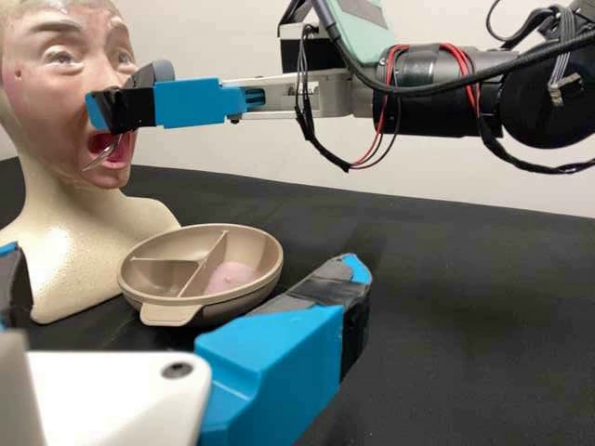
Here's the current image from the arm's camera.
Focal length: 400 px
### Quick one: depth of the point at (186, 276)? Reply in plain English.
49.3 centimeters or so.

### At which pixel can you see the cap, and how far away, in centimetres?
The camera can't see the cap from here.

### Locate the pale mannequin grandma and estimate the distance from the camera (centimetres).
(57, 64), 35.2 centimeters

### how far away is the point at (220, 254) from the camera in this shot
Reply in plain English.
The depth is 54.6 centimeters.

